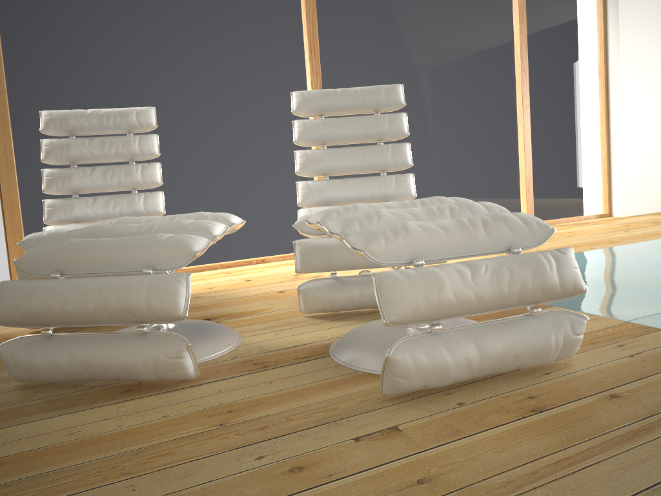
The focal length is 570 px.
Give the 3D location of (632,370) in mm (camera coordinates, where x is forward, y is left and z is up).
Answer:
(1401, -740, -342)

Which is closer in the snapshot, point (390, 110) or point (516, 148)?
point (390, 110)

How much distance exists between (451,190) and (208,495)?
12.2ft

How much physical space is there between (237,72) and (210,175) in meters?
0.68

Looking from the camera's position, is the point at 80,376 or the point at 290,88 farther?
the point at 290,88

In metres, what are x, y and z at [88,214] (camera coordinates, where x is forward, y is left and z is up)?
(2.79, 1.18, 0.08)

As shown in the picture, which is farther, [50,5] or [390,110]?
[50,5]

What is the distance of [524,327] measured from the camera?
1.39 meters

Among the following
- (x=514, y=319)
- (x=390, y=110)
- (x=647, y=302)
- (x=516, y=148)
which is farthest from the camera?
(x=516, y=148)

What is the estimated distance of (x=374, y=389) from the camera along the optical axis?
4.59ft

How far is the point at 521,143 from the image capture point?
185 inches

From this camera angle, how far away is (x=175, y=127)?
3.49 m

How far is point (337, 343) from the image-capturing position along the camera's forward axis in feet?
5.68

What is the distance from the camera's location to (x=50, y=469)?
110 cm

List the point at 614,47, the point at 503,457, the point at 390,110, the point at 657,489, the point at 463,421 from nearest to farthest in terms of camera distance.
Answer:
1. the point at 657,489
2. the point at 503,457
3. the point at 463,421
4. the point at 390,110
5. the point at 614,47

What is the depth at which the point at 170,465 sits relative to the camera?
109 centimetres

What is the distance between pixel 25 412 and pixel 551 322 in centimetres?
132

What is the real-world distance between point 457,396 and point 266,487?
1.74 ft

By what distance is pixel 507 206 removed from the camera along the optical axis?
15.3 feet

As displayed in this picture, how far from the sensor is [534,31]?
471 cm

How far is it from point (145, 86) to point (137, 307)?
2289 millimetres

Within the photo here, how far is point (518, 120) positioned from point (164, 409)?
13.3ft

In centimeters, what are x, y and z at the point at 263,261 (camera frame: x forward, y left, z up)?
(376, 44, -20)
